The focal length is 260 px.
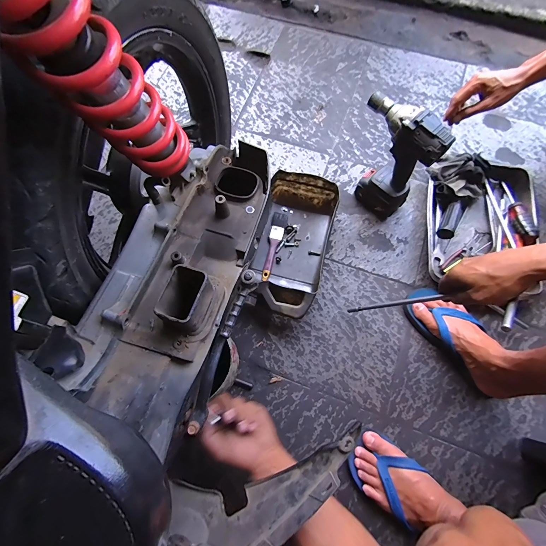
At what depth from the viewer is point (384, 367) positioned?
1.933 ft

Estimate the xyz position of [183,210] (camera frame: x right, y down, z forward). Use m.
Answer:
(-0.111, -0.078, 0.327)

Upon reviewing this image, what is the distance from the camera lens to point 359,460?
0.520 m

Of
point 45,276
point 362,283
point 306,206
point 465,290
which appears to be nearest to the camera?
point 45,276

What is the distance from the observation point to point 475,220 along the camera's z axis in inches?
26.40

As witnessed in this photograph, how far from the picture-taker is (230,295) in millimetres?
317

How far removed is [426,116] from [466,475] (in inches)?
27.44

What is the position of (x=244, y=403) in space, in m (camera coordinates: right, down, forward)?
(-0.045, 0.209, 0.422)

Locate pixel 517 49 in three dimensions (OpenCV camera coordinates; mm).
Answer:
(847, -771, 915)

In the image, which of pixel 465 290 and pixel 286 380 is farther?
pixel 286 380

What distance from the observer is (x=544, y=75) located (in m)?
0.534

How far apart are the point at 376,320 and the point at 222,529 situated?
46.8cm

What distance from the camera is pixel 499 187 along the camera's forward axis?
0.687m

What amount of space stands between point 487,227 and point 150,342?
79.4 cm

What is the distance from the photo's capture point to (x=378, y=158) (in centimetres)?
74.0

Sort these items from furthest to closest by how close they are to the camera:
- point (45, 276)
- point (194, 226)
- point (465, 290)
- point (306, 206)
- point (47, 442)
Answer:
point (306, 206)
point (465, 290)
point (194, 226)
point (45, 276)
point (47, 442)

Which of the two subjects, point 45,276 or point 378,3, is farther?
point 378,3

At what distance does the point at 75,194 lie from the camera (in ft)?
0.846

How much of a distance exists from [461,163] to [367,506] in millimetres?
797

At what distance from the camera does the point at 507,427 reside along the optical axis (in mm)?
551

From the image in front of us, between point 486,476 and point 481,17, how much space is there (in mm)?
1449

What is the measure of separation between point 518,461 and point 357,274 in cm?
48.6

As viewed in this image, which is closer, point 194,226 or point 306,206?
point 194,226
